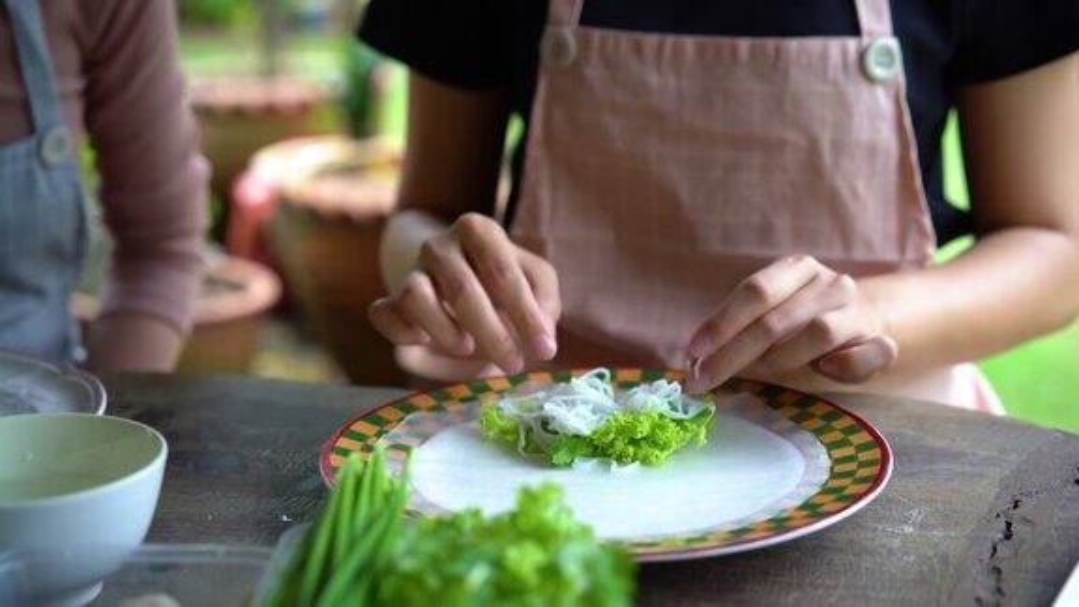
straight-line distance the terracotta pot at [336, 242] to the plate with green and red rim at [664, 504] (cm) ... 163
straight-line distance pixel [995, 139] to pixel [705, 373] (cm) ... 32
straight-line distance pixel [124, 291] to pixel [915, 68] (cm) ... 62
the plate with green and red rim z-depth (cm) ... 112
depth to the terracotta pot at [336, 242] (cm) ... 271
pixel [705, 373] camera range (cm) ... 122
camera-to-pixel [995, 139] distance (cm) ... 142
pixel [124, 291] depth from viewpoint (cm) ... 167
